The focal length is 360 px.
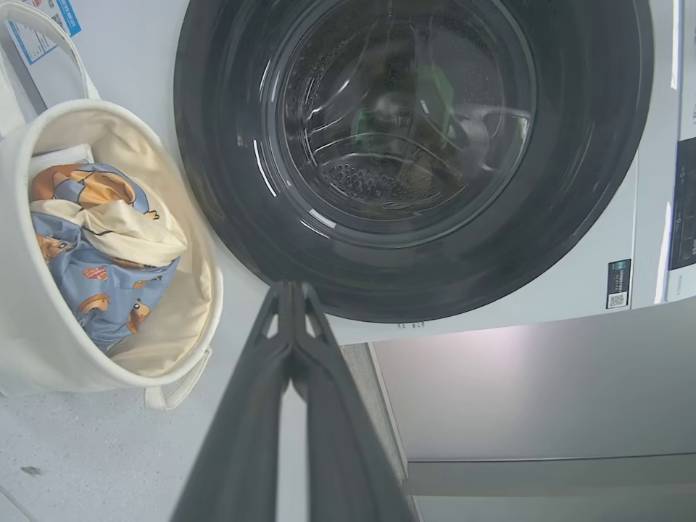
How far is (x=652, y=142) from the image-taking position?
39.5cm

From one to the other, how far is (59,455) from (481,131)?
2.228ft

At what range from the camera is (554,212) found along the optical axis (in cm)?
40.8

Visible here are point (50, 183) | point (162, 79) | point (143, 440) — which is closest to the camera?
point (50, 183)

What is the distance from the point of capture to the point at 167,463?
0.619 meters

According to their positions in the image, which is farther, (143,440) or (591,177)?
(143,440)

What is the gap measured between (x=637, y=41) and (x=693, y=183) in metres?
0.188

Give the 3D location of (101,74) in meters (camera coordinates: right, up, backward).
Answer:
(-0.310, 0.238, -0.401)

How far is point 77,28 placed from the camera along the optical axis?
37.8 centimetres

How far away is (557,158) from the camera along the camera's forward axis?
0.388m

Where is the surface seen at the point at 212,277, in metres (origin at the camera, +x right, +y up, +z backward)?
(-0.181, -0.023, -0.457)

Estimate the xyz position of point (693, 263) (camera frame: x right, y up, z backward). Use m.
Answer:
(0.417, -0.003, -0.460)

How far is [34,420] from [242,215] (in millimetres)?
385

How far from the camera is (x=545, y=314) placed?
49.5 cm

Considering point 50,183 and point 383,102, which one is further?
point 383,102

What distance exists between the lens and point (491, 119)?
401 mm

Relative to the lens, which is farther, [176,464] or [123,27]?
[176,464]

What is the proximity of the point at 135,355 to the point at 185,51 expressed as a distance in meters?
0.339

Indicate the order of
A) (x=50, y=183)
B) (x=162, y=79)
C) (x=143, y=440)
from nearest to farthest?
1. (x=50, y=183)
2. (x=162, y=79)
3. (x=143, y=440)

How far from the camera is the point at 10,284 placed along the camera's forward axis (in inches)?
9.56

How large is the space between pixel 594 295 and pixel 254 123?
0.481 metres

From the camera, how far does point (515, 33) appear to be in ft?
1.196

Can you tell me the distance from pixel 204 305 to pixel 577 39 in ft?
1.612
